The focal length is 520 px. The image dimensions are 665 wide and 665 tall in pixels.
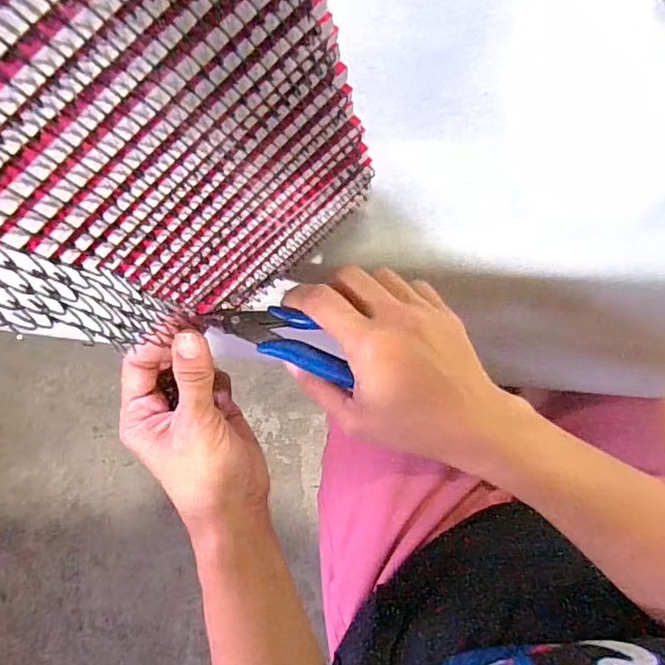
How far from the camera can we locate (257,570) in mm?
295

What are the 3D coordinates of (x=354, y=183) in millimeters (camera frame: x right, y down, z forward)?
(14, -87, 309)

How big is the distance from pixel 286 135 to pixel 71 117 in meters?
0.10

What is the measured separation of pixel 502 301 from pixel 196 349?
0.20 meters

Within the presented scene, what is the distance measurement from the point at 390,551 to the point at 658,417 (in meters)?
0.27

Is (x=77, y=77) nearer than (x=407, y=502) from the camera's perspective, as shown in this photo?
Yes

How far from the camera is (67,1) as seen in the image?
4.82 inches

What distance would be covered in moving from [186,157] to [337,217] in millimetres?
148

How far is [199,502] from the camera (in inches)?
11.10

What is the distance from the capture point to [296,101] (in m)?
0.22

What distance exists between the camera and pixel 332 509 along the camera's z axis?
0.47 meters

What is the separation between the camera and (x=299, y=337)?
11.27 inches

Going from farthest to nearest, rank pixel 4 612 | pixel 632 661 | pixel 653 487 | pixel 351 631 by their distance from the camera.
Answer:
1. pixel 4 612
2. pixel 351 631
3. pixel 653 487
4. pixel 632 661

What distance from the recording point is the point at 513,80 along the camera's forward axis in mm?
346

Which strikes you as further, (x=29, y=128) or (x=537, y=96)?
(x=537, y=96)

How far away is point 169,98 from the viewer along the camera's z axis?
0.17m

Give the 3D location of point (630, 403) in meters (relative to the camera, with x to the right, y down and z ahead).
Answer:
(0.284, 0.068, 0.470)

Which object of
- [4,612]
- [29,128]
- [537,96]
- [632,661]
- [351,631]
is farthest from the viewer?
[4,612]

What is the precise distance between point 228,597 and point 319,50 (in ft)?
0.90

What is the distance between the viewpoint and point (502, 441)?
25.8cm

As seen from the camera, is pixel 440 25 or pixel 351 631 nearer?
pixel 440 25

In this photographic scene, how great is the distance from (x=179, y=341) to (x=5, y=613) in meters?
1.18

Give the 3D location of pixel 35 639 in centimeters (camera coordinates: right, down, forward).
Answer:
(-60.1, 62.9, 109.2)
